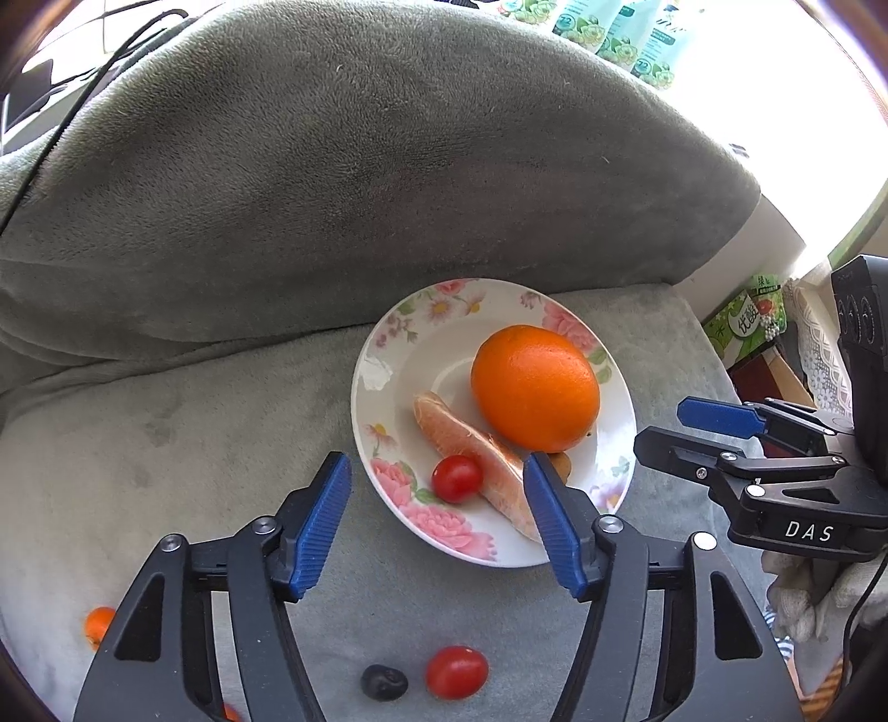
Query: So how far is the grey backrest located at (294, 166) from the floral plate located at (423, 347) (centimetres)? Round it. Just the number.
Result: 13
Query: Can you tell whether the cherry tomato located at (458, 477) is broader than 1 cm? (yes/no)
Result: yes
